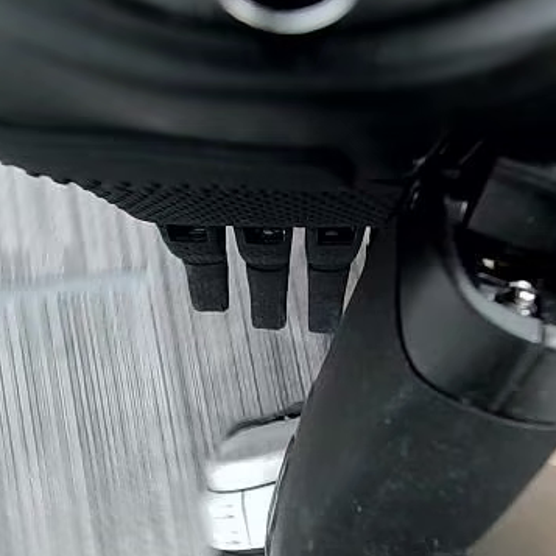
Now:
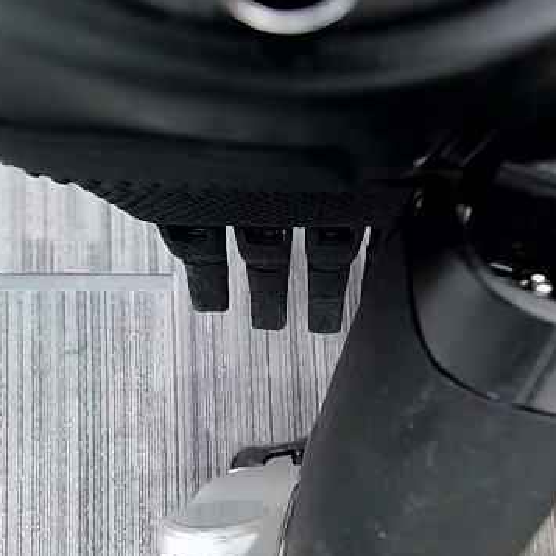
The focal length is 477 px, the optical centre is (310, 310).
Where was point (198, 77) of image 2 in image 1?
on the gripper
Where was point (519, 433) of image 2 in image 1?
on the gripper
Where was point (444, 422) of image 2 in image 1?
on the gripper
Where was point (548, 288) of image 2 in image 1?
on the gripper
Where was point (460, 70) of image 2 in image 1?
on the gripper
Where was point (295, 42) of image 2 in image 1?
on the gripper
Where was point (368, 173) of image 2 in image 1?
on the gripper
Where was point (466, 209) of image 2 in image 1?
on the gripper
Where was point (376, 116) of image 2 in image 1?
on the gripper
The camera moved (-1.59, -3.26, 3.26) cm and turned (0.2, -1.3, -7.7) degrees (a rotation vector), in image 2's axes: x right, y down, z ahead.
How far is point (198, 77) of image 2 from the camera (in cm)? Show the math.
Same point in image 1: it moves with the camera, so can't triangulate
Depth ≈ 4.8 cm
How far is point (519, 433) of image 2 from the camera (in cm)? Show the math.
Same point in image 1: it moves with the camera, so can't triangulate
Depth ≈ 5.7 cm
